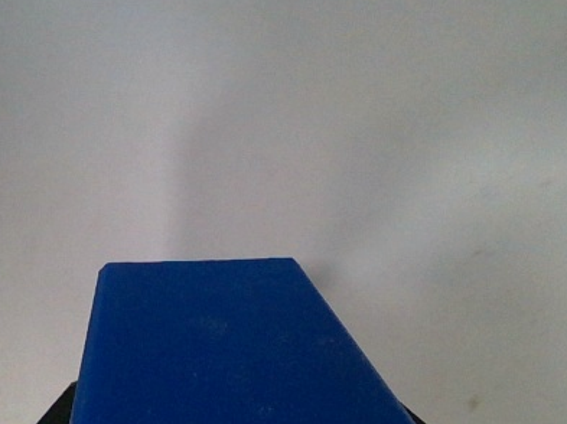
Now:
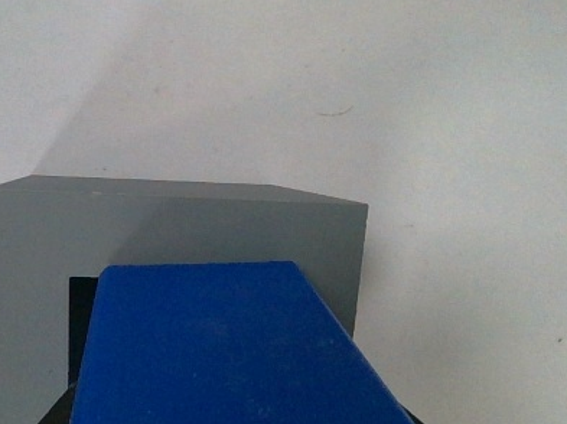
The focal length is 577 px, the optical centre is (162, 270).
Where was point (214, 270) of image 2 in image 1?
moved
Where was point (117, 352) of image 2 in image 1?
on the gripper
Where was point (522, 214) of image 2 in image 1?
out of view
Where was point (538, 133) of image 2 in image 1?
out of view
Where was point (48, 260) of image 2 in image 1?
out of view
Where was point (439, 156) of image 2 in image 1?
out of view
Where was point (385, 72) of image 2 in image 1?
out of view
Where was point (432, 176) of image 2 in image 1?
out of view
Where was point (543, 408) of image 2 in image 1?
out of view
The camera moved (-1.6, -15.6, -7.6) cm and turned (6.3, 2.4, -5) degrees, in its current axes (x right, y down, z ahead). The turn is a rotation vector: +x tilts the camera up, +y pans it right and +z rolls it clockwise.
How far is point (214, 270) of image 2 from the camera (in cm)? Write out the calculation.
Match in image 1: it moved, so can't triangulate
Depth ≈ 12.0 cm
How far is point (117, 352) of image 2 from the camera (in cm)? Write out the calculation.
Match in image 1: it moves with the camera, so can't triangulate
Depth ≈ 8.4 cm
